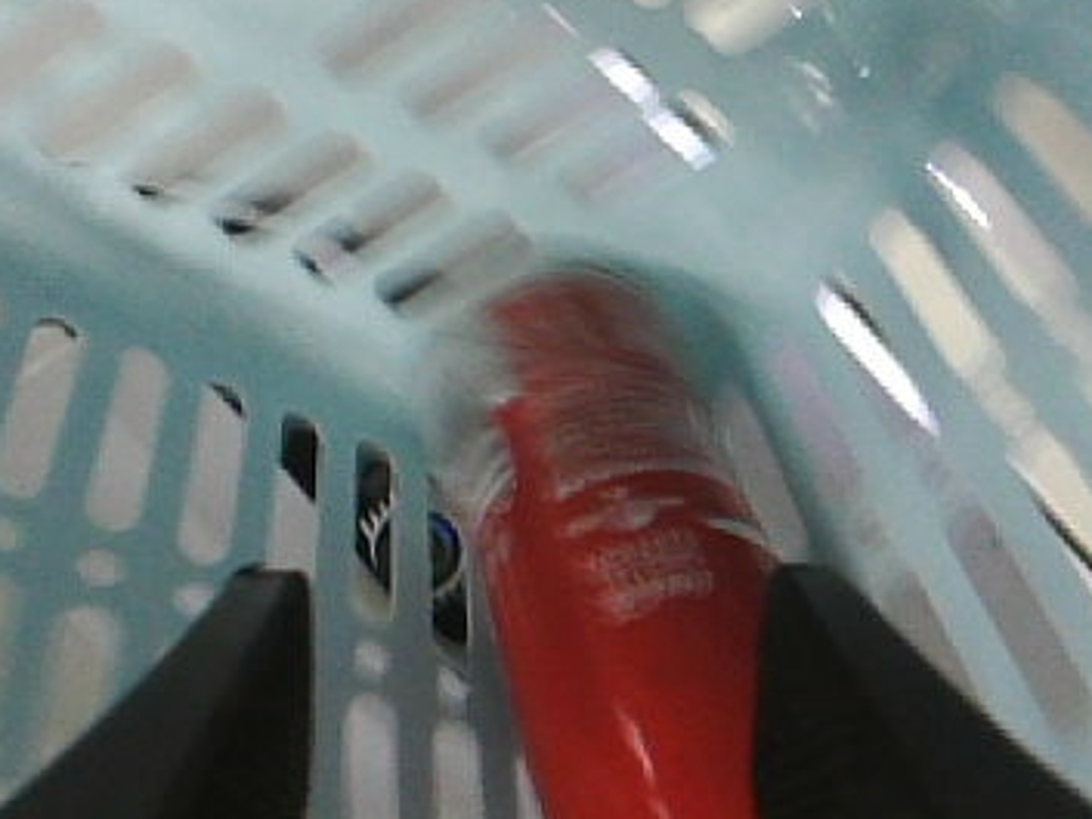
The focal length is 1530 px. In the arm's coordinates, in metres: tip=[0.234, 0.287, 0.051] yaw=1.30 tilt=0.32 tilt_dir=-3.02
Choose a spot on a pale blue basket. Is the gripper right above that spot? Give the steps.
Pale blue basket: pixel (91, 10)
Where the gripper would land: (635, 396)
Error right in the picture ≈ -0.107 m
Error up in the picture ≈ 0.071 m
Picture right, in the arm's axes = (cos(yaw), sin(yaw)) = (cos(1.30), sin(1.30)) = (0.267, 0.964)
Picture up, in the arm's axes = (-sin(yaw), cos(yaw)) = (-0.964, 0.267)
Move = error right × picture right + error up × picture up = -0.107 × (0.267, 0.964) + 0.071 × (-0.964, 0.267) = (-0.097, -0.084) m
New position = tip + move = (0.234, 0.287) + (-0.097, -0.084) = (0.137, 0.203) m
Distance to move = √((-0.097)² + (-0.084)²) = 0.128 m
Lined up (within 0.02 m)? 0.128 ≥ 0.02, so no
